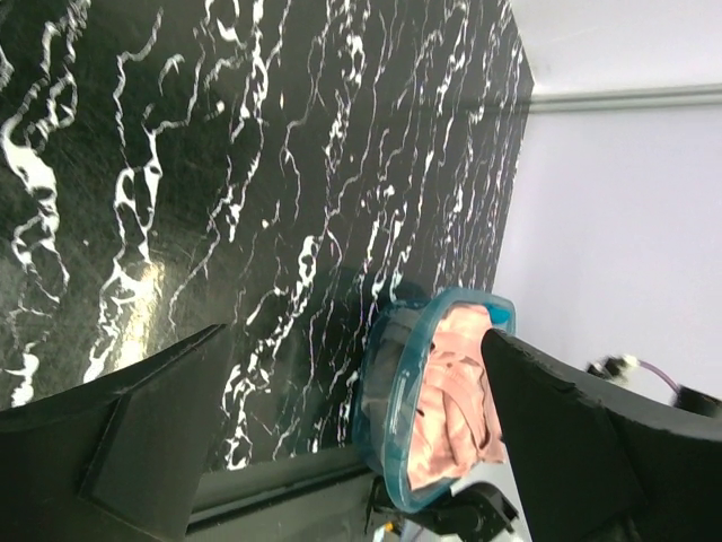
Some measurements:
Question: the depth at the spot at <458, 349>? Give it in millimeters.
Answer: 532 mm

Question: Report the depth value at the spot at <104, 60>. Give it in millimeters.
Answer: 229 mm

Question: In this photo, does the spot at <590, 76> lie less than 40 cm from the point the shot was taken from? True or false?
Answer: false

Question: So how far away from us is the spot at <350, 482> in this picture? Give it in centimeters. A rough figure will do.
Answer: 51 cm

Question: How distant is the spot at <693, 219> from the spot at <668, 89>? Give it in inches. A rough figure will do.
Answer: 10 in

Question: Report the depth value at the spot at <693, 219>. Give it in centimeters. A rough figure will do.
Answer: 78 cm

